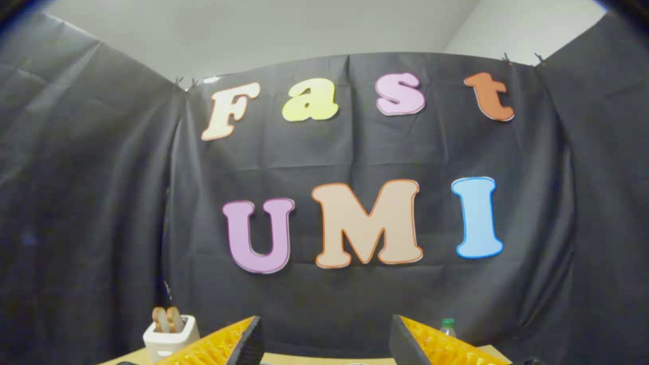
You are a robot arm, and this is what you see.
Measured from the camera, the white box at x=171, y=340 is 42.6 cm away.
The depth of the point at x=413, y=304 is 75.1 cm.
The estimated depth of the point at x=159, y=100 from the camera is 114.6 cm.
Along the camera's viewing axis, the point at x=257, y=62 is 170.3 cm out.
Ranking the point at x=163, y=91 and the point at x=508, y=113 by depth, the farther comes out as the point at x=163, y=91.
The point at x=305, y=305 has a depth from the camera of 81.7 cm.
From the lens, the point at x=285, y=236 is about 90.7 cm away.
